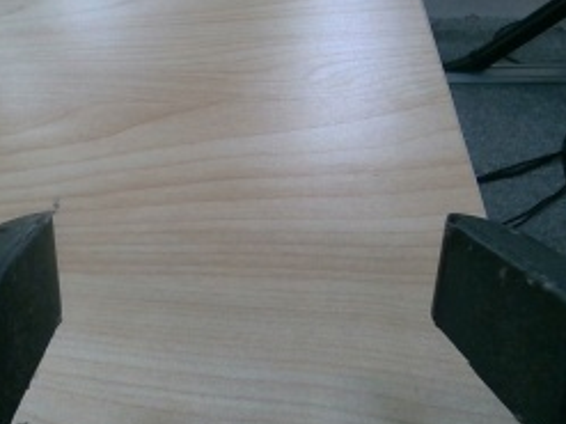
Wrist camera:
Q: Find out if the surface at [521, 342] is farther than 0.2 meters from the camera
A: no
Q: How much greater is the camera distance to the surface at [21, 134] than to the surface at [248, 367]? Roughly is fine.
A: 0.06 meters
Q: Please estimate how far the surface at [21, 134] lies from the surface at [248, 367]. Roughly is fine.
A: 0.14 meters
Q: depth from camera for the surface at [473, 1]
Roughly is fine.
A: 1.69 meters
